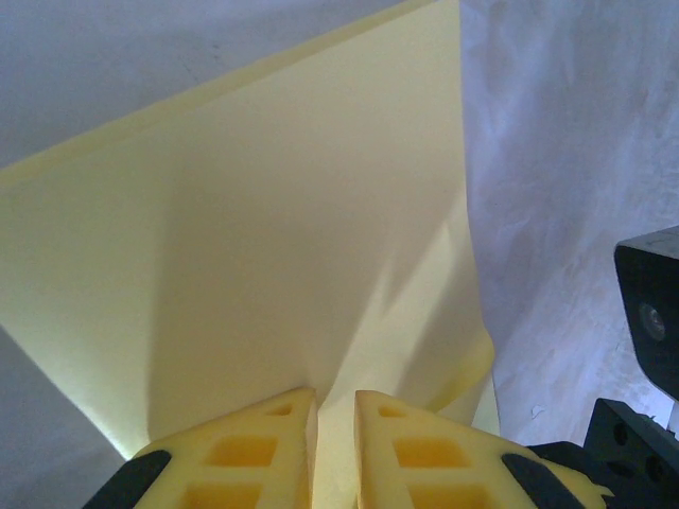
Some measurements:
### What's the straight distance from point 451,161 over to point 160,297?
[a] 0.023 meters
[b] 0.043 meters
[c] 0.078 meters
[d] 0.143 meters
[c]

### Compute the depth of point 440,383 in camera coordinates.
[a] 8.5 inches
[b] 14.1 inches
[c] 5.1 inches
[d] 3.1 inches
[c]

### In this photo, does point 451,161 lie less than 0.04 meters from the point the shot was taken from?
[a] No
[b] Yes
[a]

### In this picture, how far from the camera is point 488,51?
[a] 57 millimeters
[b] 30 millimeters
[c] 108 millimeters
[c]

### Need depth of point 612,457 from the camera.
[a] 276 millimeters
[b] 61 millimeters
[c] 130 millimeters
[c]

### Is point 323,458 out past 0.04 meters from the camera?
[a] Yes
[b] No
[a]

